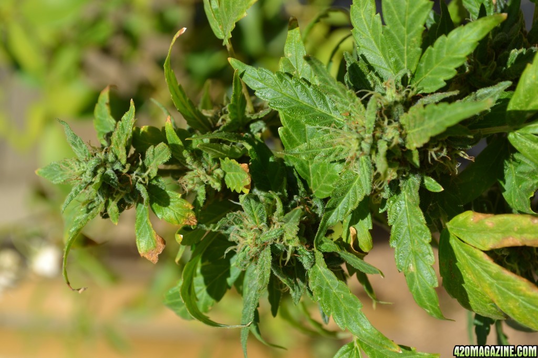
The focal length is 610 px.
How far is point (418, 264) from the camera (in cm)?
22.9
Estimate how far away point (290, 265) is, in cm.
24.6
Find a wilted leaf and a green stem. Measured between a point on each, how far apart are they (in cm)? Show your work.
Wilted leaf: pixel (147, 235), depth ≈ 24.3 cm
Green stem: pixel (242, 83), depth ≈ 26.0 cm
Difference in the image plane ≈ 7.4 cm
Depth difference = 26.0 − 24.3 = 1.7 cm
Straight-line distance = √(difference in the image plane² + depth difference²) = √(7.4² + 1.7²) = 7.6 cm
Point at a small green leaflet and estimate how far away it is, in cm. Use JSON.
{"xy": [413, 245], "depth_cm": 23.0}
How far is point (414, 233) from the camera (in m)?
0.229
